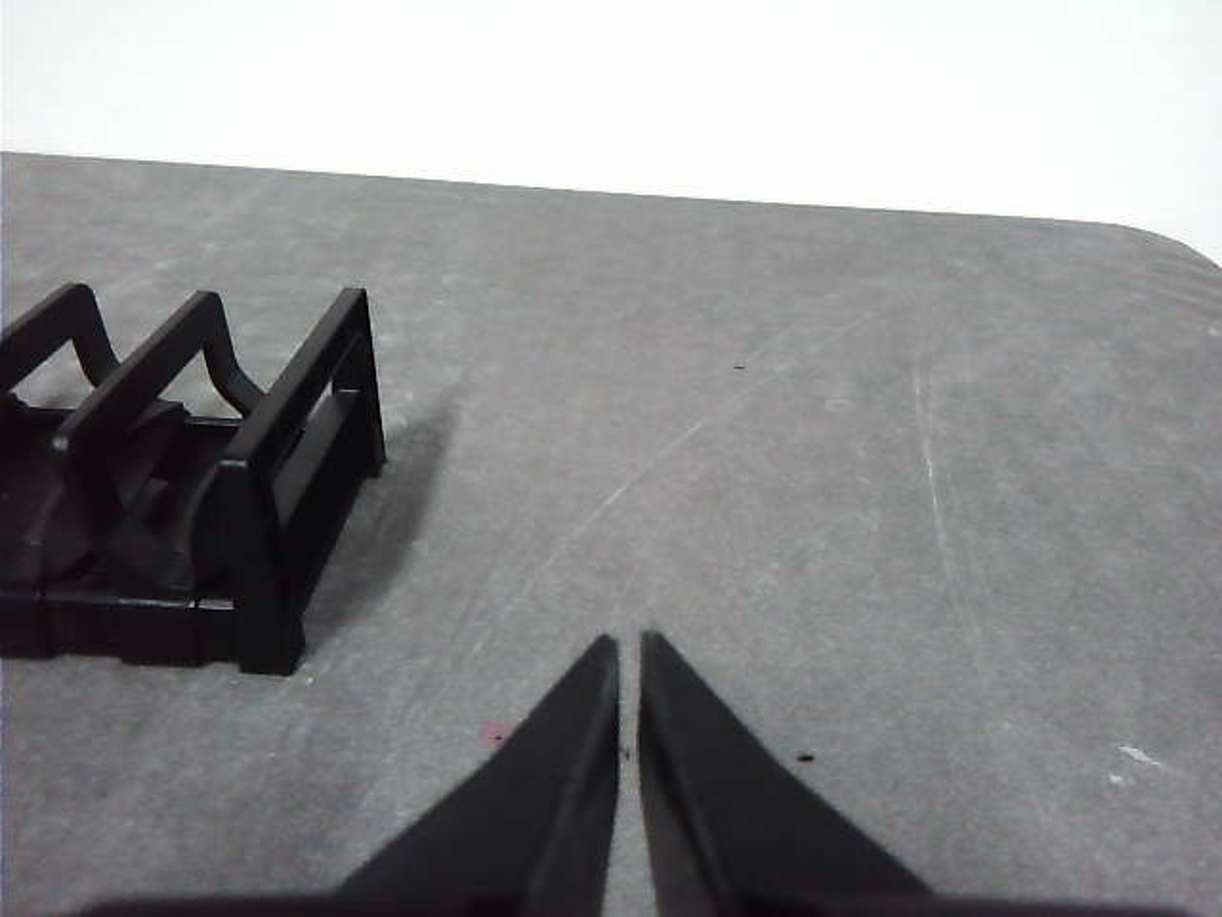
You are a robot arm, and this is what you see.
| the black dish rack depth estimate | 25.8 cm |
